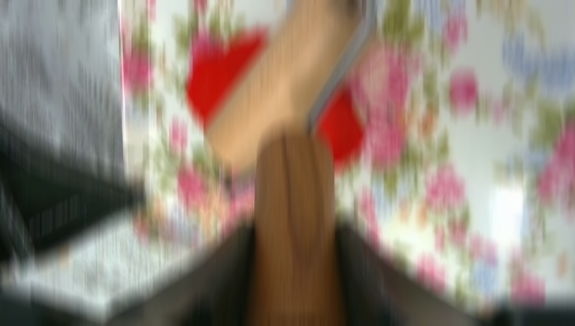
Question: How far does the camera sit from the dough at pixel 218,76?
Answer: 26.4 centimetres.

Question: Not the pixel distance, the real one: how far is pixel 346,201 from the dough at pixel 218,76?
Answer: 10.5 centimetres.

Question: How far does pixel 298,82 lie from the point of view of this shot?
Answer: 19.2 centimetres.

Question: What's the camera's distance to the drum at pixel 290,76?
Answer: 19.1 centimetres.

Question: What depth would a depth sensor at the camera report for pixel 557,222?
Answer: 20.5 centimetres.

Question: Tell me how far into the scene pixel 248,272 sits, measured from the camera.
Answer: 12.2 centimetres.

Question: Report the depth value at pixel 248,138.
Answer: 21.2 centimetres.

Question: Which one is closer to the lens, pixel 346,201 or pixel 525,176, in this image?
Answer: Pixel 525,176.

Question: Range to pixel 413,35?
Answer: 21.0 centimetres.

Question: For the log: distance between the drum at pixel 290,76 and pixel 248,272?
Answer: 9.7 centimetres.

